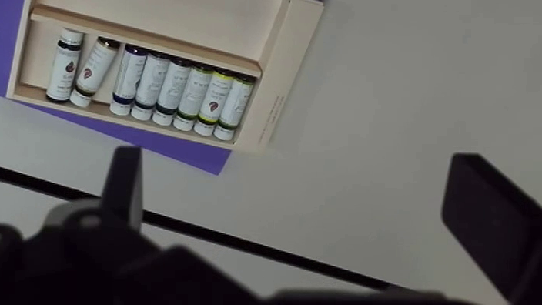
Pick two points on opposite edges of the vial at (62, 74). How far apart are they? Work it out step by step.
True size ≈ 7.7 cm
Opposite edges: (56, 102), (73, 31)
Size in the image = √((73 − 56)² + (102 − 31)²) = 73 px
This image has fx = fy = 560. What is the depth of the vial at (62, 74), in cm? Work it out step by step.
Depth = focal length × true size / size in the image = 560 × 7.7 / 73 = 59.1 cm
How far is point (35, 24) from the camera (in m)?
0.566
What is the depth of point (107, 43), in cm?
57.1
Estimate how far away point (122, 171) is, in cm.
13.9
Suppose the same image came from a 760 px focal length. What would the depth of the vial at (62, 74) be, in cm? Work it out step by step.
Depth = focal length × true size / size in the image = 760 × 7.7 / 73 = 80.2 cm
